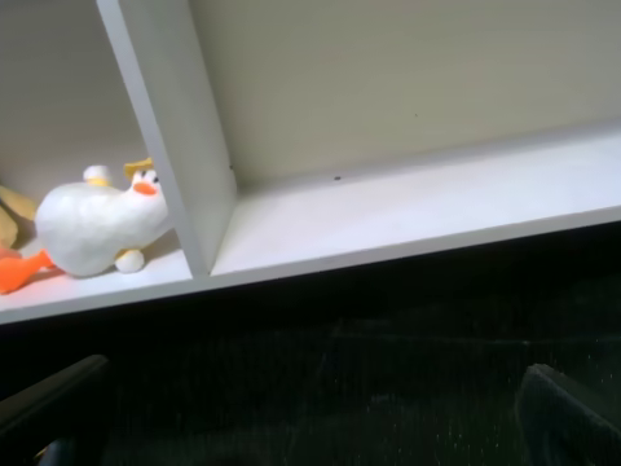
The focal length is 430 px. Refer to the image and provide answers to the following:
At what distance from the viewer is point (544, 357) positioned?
30.3 centimetres

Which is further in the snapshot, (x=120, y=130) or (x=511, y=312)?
(x=120, y=130)

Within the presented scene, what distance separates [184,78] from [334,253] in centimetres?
18.4

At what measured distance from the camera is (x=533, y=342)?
1.042 ft

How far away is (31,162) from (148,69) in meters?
0.242

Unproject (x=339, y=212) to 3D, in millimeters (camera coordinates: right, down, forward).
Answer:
(26, -18, 380)

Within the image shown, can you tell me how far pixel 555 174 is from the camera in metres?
0.373

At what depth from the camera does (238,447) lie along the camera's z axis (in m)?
0.287

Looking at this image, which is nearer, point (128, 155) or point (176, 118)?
point (176, 118)

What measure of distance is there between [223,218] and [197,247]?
7.6 centimetres

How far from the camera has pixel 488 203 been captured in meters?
0.344

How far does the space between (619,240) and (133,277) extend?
0.441 meters

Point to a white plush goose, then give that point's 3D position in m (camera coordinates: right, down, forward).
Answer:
[100,227], at (-0.159, -0.004, 0.322)

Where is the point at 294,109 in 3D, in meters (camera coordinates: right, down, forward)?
(-0.017, -0.129, 0.446)

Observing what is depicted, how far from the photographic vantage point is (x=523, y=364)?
0.989ft

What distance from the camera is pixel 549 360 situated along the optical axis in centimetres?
29.9

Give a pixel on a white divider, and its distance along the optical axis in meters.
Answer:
(171,130), 0.295 meters

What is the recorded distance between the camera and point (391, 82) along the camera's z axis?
43.7 cm

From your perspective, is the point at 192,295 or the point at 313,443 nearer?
the point at 313,443
